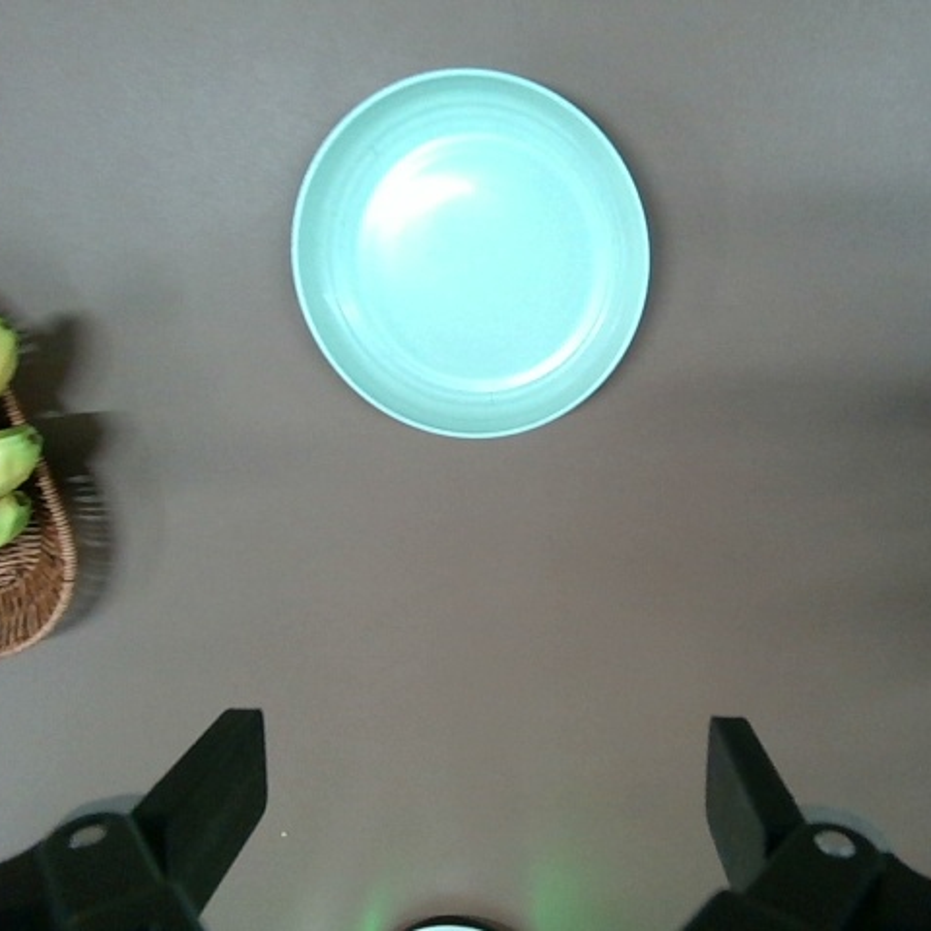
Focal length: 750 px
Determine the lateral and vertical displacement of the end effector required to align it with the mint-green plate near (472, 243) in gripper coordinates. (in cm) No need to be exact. 3 cm to the left and 17 cm up
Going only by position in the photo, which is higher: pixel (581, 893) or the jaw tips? the jaw tips
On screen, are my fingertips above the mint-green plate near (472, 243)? no
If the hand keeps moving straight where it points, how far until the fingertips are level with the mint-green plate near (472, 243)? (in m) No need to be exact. around 0.28 m
